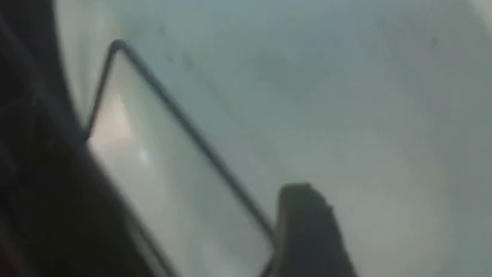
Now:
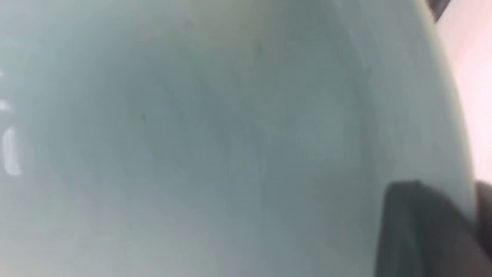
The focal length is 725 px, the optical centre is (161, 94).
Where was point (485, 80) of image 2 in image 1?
out of view
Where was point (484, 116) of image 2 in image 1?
out of view
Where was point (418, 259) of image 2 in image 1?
on the gripper
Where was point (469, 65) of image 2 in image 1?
out of view
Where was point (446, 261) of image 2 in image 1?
on the gripper
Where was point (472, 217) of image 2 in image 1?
on the gripper
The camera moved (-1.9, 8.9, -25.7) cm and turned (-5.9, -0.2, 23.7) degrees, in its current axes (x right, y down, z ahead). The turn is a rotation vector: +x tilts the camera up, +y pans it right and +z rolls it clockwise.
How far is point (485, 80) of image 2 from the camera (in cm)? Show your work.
Match in image 1: out of view, so can't triangulate
Depth by eye ≈ 54.0 cm
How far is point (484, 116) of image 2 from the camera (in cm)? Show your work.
Match in image 1: out of view, so can't triangulate
Depth by eye ≈ 52.4 cm
